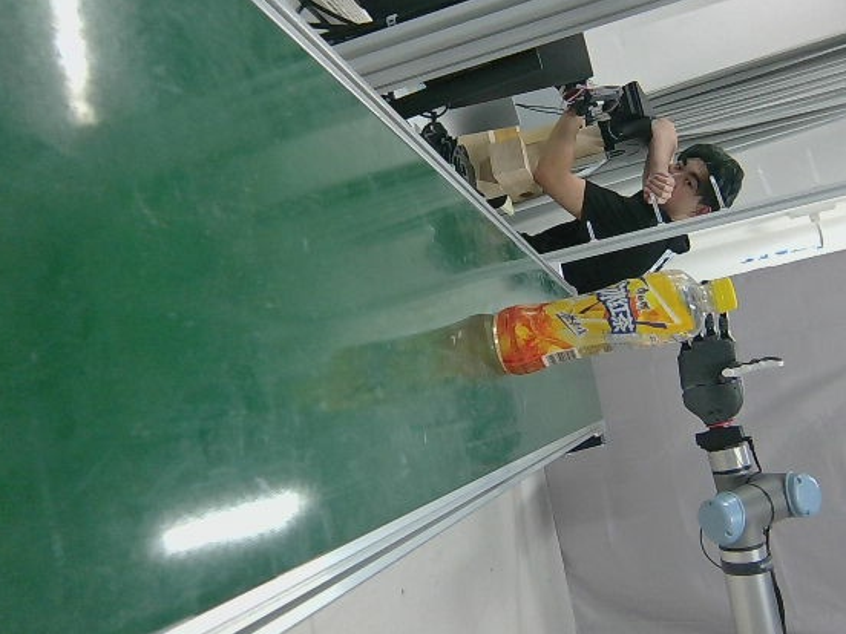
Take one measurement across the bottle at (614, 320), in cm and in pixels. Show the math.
Physical size ≈ 6.0 cm
Endpoints: (608, 286), (620, 345)
Size in pixels = sqrt((620 - 608)^2 + (345 - 286)^2) = 60 px
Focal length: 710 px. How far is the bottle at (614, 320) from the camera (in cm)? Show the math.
Distance from the camera = focal length * physical size / size in pixels = 710 * 6.0 / 60 = 71.0 cm
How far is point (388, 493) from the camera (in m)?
0.353
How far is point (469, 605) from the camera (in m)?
1.023
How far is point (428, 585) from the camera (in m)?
0.903
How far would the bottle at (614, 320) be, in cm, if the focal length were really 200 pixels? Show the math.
Distance from the camera = focal length * physical size / size in pixels = 200 * 6.0 / 60 = 20.0 cm
